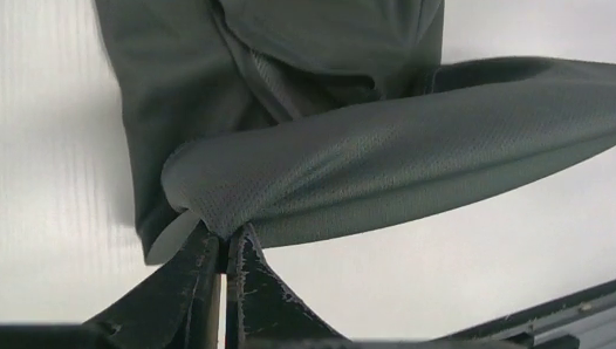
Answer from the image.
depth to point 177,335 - 69 mm
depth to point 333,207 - 160 mm
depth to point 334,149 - 154 mm
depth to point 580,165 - 501 mm
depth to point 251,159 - 148 mm
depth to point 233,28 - 270 mm
